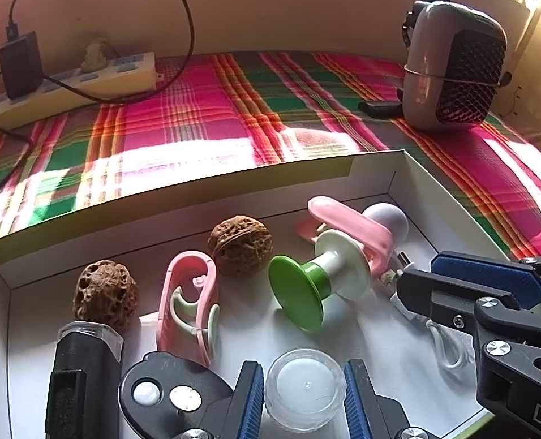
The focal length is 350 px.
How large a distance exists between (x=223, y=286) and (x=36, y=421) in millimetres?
107

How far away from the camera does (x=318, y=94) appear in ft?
1.139

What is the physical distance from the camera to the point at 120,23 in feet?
1.222

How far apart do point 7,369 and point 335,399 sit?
14.6 cm

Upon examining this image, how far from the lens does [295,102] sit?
32.6 cm

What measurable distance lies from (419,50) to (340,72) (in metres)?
0.167

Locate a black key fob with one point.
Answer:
[167,395]

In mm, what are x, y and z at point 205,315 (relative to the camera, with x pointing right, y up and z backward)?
(-26, -37, -130)

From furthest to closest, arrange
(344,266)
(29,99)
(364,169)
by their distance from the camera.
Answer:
(29,99)
(364,169)
(344,266)

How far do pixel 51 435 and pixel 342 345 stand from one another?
123mm

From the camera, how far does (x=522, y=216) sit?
0.231 m

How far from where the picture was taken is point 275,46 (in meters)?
0.465

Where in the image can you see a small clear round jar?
(301, 388)

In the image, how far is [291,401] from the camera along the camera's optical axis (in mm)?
100

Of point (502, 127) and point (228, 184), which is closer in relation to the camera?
point (228, 184)

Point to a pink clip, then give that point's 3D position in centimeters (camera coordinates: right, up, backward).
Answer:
(189, 305), at (-3.3, -3.4, -13.5)

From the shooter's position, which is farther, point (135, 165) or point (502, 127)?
point (502, 127)

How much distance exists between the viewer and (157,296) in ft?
0.504

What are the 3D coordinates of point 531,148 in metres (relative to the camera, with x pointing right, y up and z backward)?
(0.324, 0.108, -0.349)

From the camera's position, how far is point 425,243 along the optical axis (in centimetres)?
19.0
